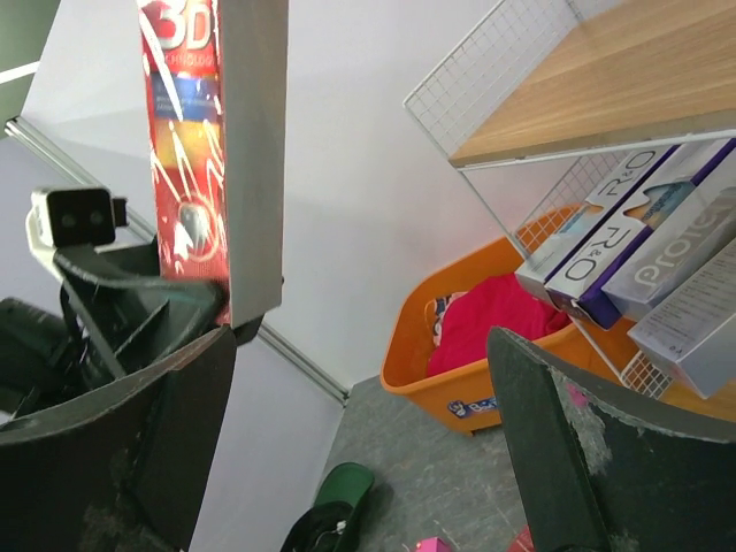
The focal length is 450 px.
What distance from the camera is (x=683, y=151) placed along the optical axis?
0.39 metres

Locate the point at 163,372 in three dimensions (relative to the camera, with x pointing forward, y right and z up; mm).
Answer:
(104, -47, -22)

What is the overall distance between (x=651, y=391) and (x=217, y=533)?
0.79 meters

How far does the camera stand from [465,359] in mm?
703

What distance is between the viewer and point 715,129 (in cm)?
19.2

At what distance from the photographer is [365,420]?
100.1cm

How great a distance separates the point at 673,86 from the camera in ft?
0.73

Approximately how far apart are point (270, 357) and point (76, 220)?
84.5 cm

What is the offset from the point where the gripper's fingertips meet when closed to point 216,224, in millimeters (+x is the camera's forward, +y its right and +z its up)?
(64, -69, 45)

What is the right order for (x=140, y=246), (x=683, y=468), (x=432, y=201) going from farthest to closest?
(x=432, y=201)
(x=140, y=246)
(x=683, y=468)

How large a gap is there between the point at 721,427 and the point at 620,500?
19mm

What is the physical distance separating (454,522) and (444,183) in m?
0.52

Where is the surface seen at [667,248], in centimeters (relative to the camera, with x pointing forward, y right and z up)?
(32.3, 22.0, 2.0)

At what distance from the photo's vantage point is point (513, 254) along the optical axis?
30.37 inches

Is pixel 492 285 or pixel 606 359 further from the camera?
pixel 492 285

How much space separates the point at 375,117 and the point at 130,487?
2.257ft

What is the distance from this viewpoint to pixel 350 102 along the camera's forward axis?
2.301ft

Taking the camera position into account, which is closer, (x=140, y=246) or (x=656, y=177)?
(x=140, y=246)

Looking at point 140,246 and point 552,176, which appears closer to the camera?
point 140,246

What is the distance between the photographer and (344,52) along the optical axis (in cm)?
65.6

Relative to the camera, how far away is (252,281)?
23.1 centimetres

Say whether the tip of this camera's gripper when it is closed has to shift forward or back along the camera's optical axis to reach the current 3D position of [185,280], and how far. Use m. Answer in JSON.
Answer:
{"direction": "forward", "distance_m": 0.085}

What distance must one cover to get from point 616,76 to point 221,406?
0.30 meters

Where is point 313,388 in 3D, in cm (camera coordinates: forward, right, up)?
(115.7, -13.4, -28.6)

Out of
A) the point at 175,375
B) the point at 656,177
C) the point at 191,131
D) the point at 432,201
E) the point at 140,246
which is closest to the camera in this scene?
the point at 175,375

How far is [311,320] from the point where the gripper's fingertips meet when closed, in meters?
0.92

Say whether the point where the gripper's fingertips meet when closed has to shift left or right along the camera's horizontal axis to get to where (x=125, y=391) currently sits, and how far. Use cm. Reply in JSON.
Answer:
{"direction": "left", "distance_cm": 4.8}
